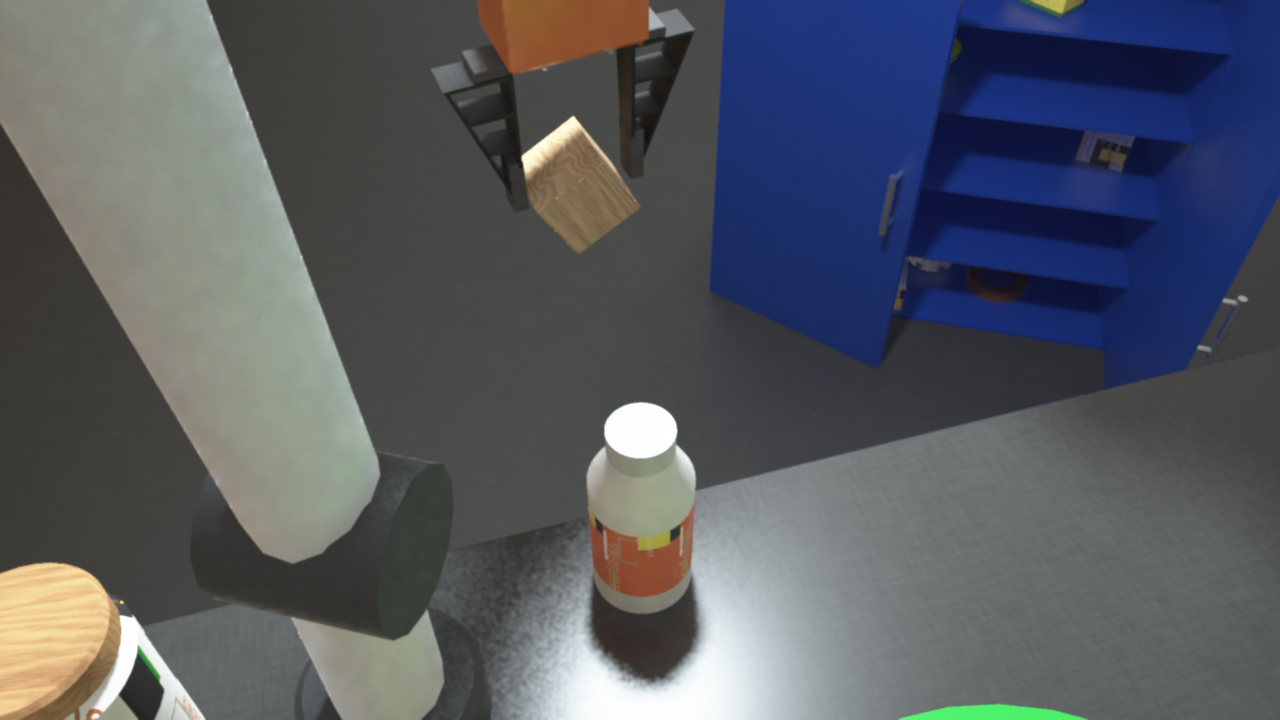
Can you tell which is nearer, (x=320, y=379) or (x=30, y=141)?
(x=30, y=141)

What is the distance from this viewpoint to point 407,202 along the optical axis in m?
2.104

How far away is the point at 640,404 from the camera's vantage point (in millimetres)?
435

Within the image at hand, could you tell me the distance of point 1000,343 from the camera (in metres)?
1.798

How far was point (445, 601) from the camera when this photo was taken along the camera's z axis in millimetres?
489

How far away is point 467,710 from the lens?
1.361 ft

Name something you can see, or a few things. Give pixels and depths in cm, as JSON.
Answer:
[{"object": "bottle", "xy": [641, 511], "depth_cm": 43.0}]

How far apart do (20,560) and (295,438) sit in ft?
4.906

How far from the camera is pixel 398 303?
6.187 ft

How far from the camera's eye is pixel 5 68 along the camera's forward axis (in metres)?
0.185

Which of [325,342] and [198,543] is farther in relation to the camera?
[198,543]

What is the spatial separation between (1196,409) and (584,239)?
1.174 ft

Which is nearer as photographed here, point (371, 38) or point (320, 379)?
point (320, 379)

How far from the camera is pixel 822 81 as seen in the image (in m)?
1.474

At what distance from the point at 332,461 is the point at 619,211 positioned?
0.312 meters

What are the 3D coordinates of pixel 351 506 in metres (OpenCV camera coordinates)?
(-0.088, 0.045, 0.310)

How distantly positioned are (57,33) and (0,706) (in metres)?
0.228

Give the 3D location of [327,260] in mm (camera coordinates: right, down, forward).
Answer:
(-608, -193, 1975)
